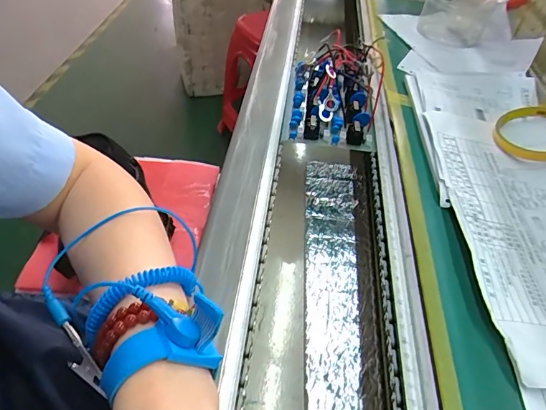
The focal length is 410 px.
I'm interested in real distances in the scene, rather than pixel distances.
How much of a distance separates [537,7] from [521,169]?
0.508m

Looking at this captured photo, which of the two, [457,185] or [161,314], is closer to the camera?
[161,314]

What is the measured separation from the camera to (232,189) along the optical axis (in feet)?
1.206

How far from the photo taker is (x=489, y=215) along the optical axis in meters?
0.347

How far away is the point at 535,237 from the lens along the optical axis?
34.0cm

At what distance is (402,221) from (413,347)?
0.374 ft

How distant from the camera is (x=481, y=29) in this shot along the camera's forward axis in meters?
0.591

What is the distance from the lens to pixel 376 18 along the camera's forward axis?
0.653 meters

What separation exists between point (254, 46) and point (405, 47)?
2.479 feet

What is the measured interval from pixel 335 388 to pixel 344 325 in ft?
0.198

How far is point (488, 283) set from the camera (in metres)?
0.299

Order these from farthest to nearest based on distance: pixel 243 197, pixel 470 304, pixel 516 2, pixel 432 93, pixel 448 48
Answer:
pixel 516 2
pixel 448 48
pixel 432 93
pixel 243 197
pixel 470 304

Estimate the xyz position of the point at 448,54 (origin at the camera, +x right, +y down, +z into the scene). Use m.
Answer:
(0.252, -0.216, 0.580)

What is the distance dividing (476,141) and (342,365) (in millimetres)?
265

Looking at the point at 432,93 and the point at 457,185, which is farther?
the point at 432,93

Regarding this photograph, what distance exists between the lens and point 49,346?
35.7 cm

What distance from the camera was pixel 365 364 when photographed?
36.8 cm

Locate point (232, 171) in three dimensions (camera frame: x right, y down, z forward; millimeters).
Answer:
(-38, -31, 379)

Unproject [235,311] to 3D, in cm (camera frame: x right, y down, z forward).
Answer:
(-2.6, 7.3, 28.0)

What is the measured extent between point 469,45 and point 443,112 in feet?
0.800

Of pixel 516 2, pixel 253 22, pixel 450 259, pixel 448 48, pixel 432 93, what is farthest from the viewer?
pixel 253 22

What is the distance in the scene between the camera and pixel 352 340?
1.260ft
